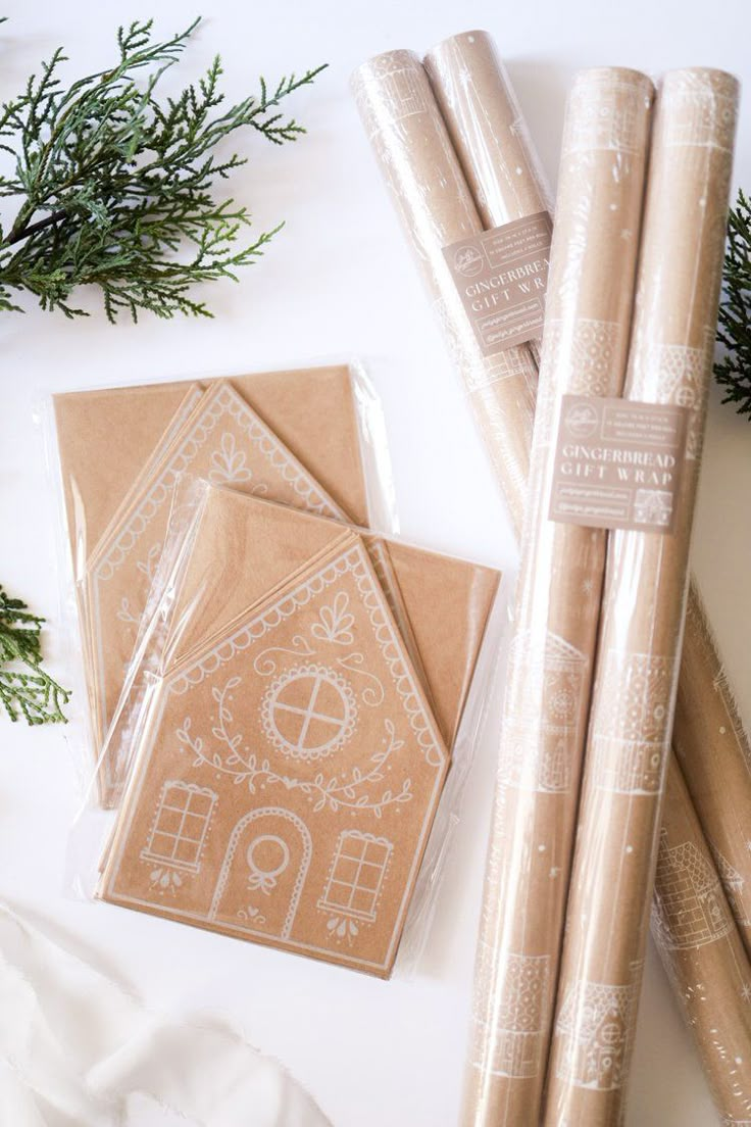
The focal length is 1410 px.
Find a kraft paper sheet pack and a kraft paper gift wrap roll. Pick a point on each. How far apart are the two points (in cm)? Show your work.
Kraft paper sheet pack: pixel (285, 741), depth ≈ 60.7 cm
Kraft paper gift wrap roll: pixel (434, 230), depth ≈ 59.3 cm
Offset across the image ≈ 22.7 cm
Depth offset = 60.7 - 59.3 = 1.4 cm
Distance = sqrt(offset across the image^2 + depth offset^2) = sqrt(22.7^2 + 1.4^2) = 22.7 cm
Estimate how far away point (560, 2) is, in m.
0.64
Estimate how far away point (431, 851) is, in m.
0.62
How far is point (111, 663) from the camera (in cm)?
62.0
